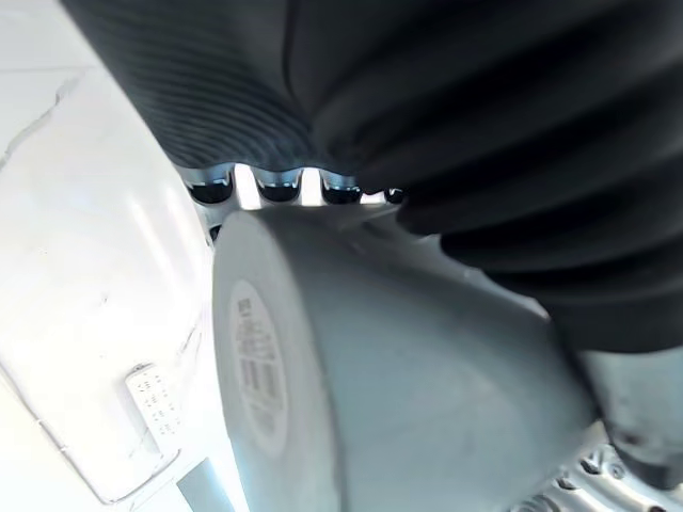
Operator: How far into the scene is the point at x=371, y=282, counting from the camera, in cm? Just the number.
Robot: 7.1
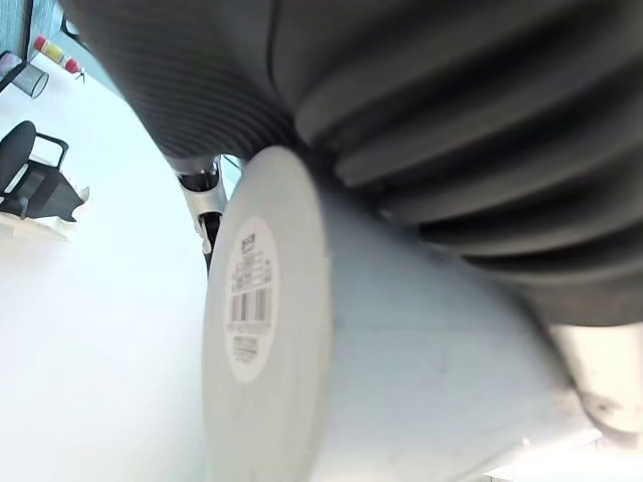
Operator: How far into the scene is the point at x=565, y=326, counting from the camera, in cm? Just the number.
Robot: 6.9
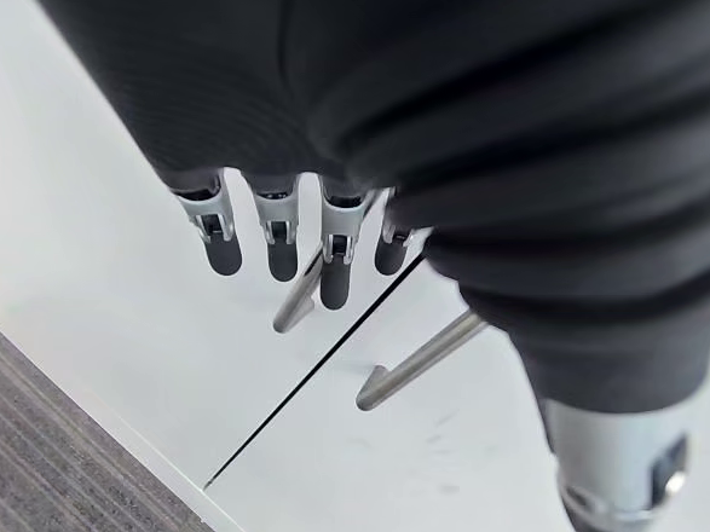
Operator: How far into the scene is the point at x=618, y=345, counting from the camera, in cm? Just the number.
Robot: 6.0
